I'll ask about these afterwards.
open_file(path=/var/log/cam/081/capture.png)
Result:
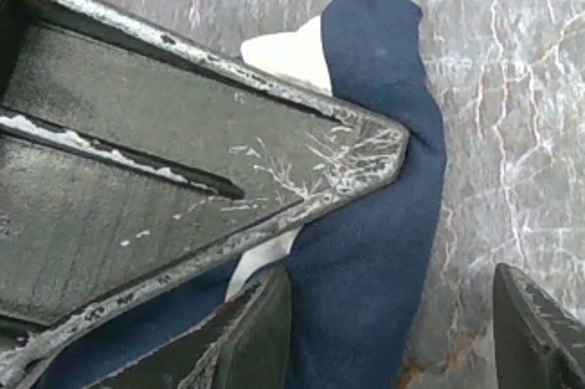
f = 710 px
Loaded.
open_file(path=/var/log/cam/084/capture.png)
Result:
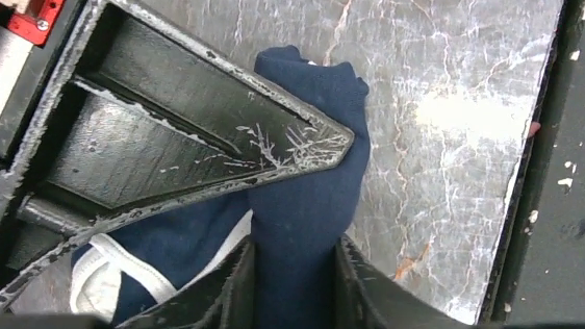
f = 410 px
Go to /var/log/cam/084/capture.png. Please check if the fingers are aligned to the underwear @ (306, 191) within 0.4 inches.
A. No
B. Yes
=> A
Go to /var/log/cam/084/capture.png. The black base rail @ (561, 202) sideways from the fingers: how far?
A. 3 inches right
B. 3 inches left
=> A
